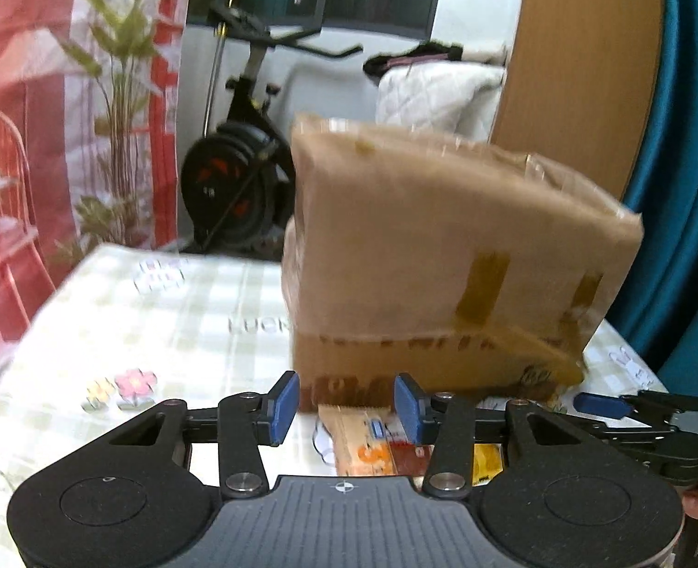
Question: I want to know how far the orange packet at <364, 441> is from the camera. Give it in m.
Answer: 0.236 m

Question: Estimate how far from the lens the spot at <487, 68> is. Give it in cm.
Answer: 69.6 cm

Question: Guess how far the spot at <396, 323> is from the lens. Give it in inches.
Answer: 9.0 in

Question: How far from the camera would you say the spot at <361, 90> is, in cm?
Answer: 112.2 cm

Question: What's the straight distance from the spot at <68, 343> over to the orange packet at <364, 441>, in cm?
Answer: 31.7 cm

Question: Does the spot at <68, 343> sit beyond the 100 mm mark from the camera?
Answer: yep

